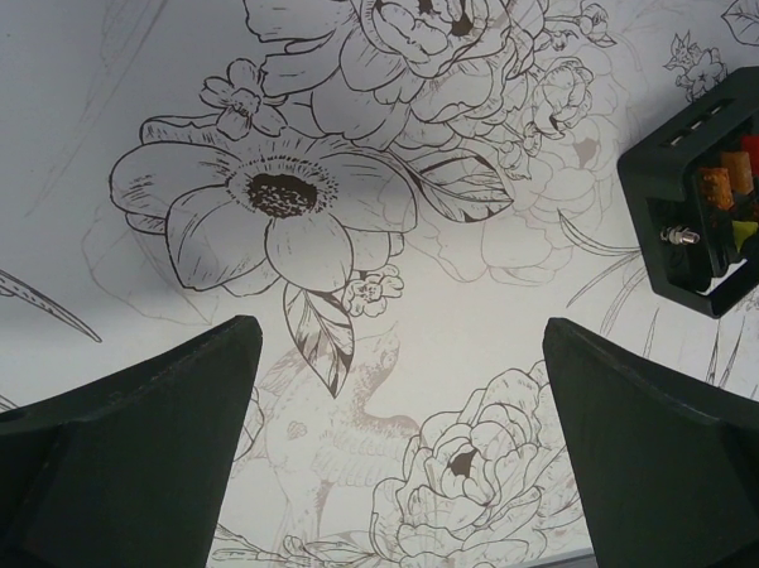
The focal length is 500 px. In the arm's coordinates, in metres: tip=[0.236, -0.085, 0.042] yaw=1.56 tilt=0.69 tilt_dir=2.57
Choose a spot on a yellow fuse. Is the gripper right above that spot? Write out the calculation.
Yellow fuse: at (736, 163)
Where the gripper would land: (345, 285)
Gap right in the picture ≈ 0.164 m
Gap up in the picture ≈ 0.040 m
Picture right, in the arm's axes = (cos(yaw), sin(yaw)) = (cos(1.56), sin(1.56)) = (0.011, 1.000)
Picture up, in the arm's axes = (-sin(yaw), cos(yaw)) = (-1.000, 0.011)
Move = gap right · picture right + gap up · picture up = 0.164 · (0.011, 1.000) + 0.040 · (-1.000, 0.011) = (-0.038, 0.164) m
Goal = tip + move = (0.236, -0.085) + (-0.038, 0.164) = (0.198, 0.079) m
Distance to move = √((-0.038)² + 0.164²) = 0.168 m
Lined up (within 0.02 m)? 0.168 ≥ 0.02, so no
